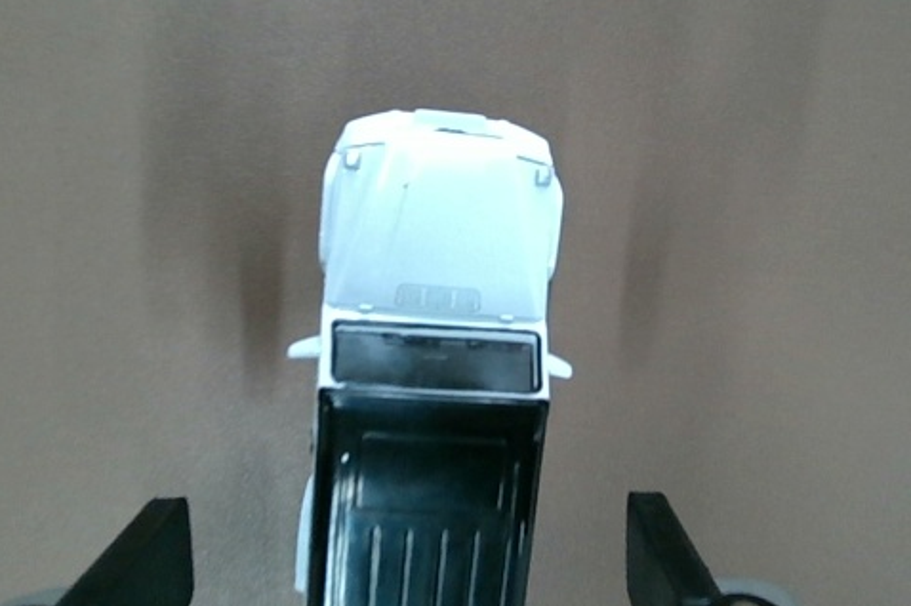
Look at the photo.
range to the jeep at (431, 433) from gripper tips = 0.047 m.
